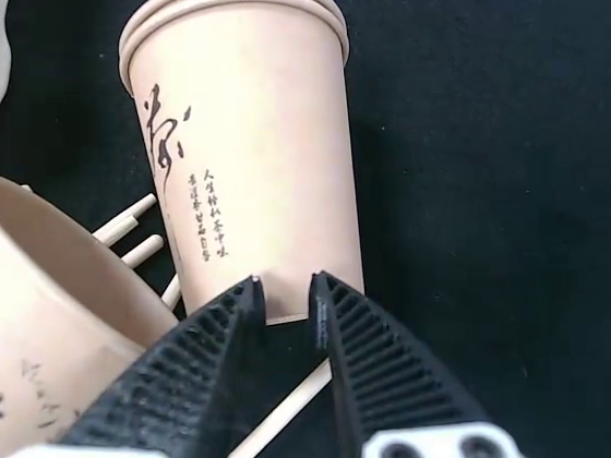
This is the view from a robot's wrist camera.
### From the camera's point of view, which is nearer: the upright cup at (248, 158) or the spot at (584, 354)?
The upright cup at (248, 158)

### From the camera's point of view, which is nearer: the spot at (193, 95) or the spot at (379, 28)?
The spot at (193, 95)

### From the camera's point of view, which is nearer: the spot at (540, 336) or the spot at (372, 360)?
The spot at (372, 360)

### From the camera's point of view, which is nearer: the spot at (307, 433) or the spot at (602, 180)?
The spot at (307, 433)

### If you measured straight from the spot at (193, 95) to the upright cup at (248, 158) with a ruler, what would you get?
2.1 cm

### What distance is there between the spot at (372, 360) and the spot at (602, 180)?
14.8 cm

